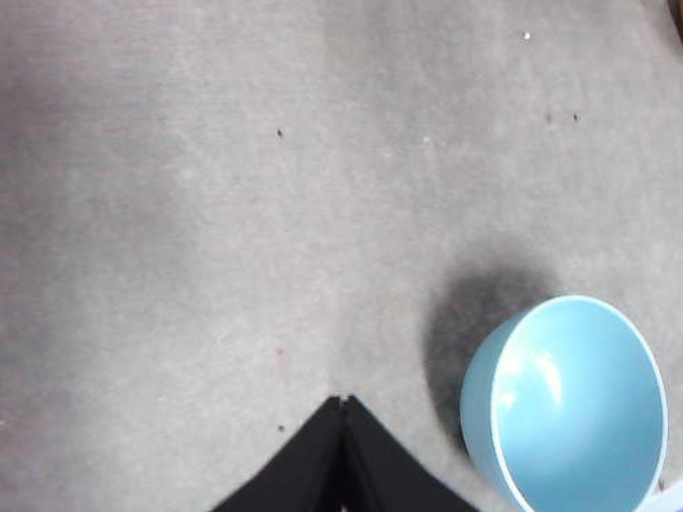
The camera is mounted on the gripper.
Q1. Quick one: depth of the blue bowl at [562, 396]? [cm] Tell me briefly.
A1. The blue bowl at [562, 396] is at a depth of 37.6 centimetres.

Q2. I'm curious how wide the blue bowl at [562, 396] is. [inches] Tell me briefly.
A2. The width of the blue bowl at [562, 396] is 4.6 inches.

